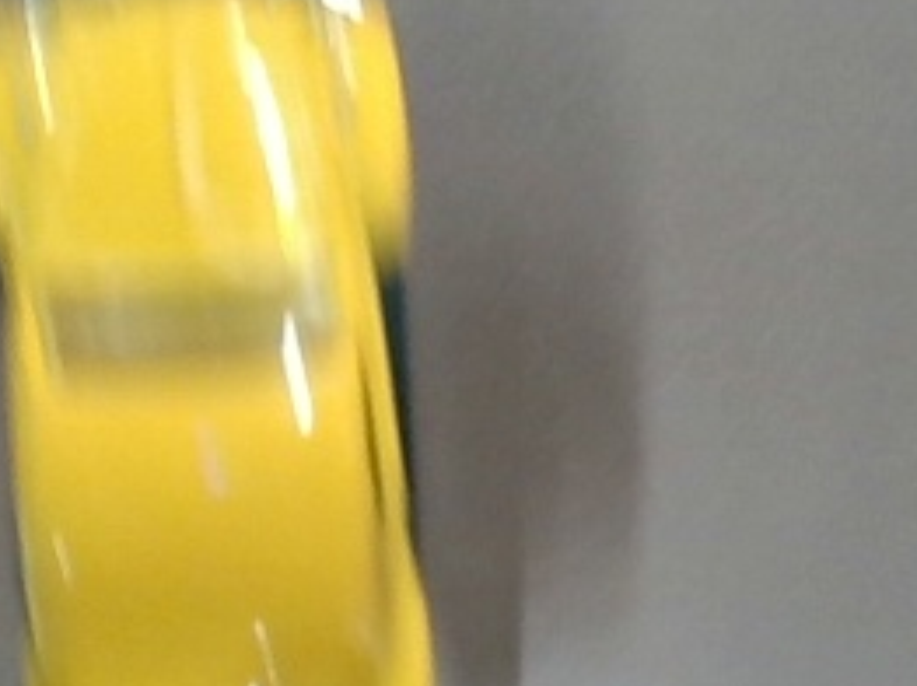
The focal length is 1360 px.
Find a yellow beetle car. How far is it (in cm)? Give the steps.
Location: (183, 106)
Opposite edges: (11, 451), (404, 409)
Size in pixels = sqrt((404 - 11)^2 + (451 - 409)^2) = 395 px
True size: about 3.7 cm
Distance = focal length * true size / size in pixels = 1360 * 3.7 / 395 = 12.7 cm
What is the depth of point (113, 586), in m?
0.124
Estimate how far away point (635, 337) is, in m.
0.160
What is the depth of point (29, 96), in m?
0.126
